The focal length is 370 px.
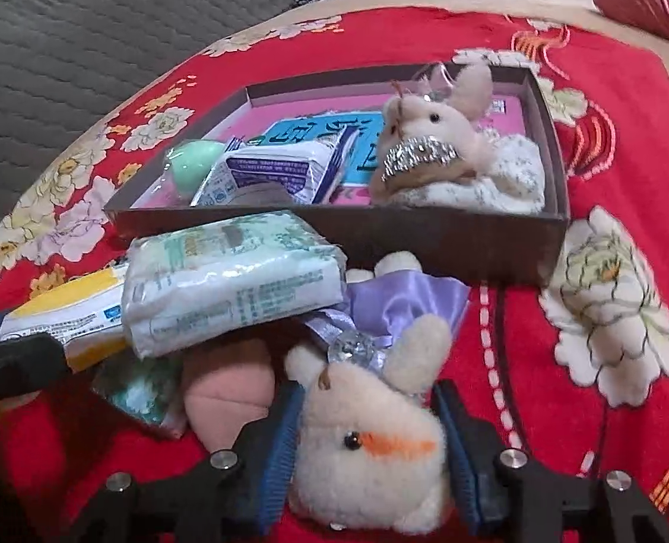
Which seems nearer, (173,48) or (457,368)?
(457,368)

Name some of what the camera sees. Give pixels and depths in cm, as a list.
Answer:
- cream plush rabbit [374,451]: 8.7 cm
- purple dress [409,302]: 12.1 cm

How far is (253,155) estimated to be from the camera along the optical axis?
20.0 centimetres

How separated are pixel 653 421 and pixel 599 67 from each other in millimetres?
430

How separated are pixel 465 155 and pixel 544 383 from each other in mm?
98

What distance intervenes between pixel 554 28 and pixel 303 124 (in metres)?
0.462

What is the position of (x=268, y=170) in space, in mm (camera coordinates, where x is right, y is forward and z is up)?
(-38, 197, 57)

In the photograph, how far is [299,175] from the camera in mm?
190

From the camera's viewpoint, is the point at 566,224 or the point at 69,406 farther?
the point at 69,406

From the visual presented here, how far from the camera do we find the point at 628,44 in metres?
0.350

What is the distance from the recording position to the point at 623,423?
90 mm

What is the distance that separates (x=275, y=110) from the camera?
36.1 cm

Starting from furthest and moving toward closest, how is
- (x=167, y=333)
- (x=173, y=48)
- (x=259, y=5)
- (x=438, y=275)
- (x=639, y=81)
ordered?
(x=259, y=5) → (x=173, y=48) → (x=639, y=81) → (x=438, y=275) → (x=167, y=333)

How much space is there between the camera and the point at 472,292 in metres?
0.152

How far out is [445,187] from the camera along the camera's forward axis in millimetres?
139

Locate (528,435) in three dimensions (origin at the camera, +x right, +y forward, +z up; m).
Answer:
(0.070, 0.109, -0.060)

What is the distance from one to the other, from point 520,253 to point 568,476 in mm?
99

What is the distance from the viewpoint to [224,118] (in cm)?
35.6
